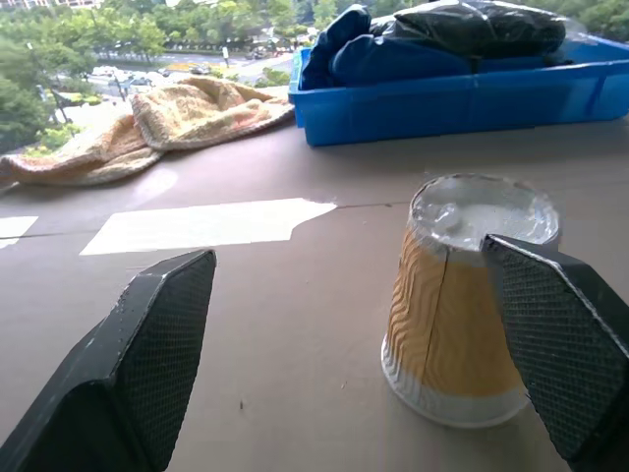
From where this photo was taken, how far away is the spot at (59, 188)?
39.8 centimetres.

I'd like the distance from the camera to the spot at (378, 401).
16.8 centimetres.

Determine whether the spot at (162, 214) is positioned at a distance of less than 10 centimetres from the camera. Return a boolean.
False

